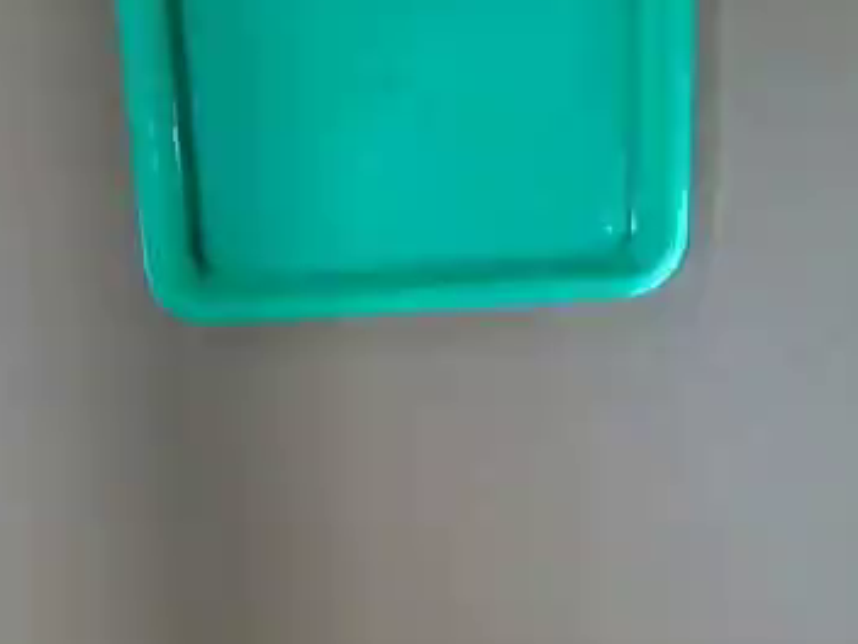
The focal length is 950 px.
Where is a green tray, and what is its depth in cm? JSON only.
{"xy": [410, 62], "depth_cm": 58.0}
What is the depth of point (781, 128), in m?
0.583
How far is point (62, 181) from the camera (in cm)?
60.3
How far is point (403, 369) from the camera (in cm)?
62.5
